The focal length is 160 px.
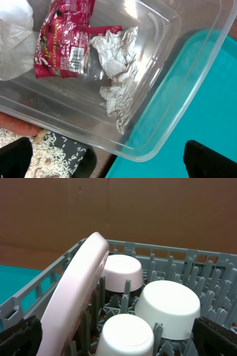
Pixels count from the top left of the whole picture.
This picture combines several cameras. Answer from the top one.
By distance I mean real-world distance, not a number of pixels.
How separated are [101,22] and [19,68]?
12.0cm

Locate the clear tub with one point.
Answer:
(158, 30)

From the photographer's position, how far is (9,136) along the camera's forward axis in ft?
0.728

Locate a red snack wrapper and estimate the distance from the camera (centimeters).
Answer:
(64, 40), 19.6 centimeters

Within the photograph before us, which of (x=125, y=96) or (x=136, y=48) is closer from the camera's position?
(x=125, y=96)

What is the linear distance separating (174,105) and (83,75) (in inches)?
5.04

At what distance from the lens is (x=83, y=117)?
9.34 inches

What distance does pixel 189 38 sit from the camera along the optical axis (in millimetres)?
242

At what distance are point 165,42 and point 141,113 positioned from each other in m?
0.112

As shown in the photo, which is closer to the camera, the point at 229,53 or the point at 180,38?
the point at 180,38

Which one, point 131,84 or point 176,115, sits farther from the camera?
point 131,84

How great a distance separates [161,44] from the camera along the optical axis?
243 millimetres

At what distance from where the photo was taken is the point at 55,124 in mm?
137

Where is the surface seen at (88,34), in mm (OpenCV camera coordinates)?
(-38, -70, 203)

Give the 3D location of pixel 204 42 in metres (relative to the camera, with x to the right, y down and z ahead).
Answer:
(0.083, -0.045, 0.160)

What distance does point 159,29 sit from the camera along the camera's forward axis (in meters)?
0.237

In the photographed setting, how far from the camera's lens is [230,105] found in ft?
0.963

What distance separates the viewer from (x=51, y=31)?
0.613 ft

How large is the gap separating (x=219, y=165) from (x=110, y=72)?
0.531 feet
